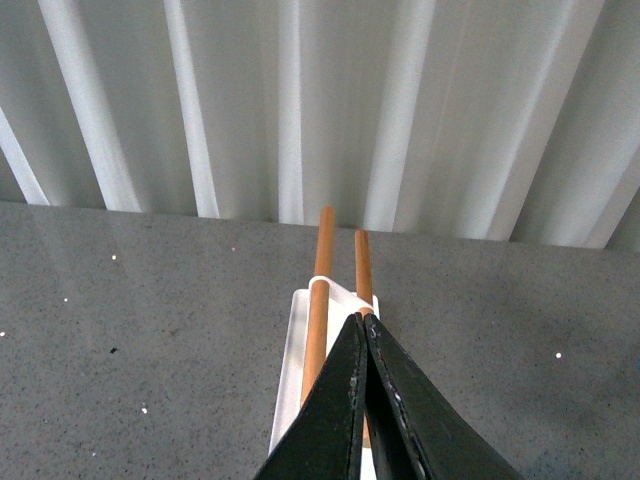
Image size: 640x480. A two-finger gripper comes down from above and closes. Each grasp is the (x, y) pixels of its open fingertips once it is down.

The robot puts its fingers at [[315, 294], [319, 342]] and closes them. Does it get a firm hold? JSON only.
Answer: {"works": false, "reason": "finger_hits_object"}

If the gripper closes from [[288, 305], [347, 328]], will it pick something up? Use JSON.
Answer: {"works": true}

